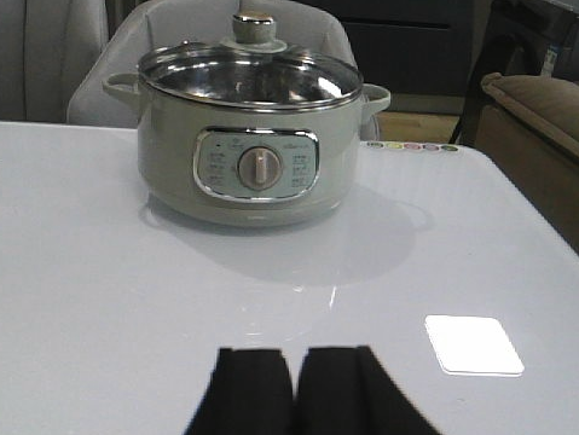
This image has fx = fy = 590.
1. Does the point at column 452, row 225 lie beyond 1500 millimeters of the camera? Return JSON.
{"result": false}
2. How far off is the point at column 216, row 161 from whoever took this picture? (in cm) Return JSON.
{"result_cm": 56.0}
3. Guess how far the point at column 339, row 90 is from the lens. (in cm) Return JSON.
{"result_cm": 62.5}
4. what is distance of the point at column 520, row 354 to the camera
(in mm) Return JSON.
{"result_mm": 490}
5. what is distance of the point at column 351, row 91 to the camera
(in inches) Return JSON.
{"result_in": 24.4}
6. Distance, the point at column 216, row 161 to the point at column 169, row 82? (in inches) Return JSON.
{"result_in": 4.3}
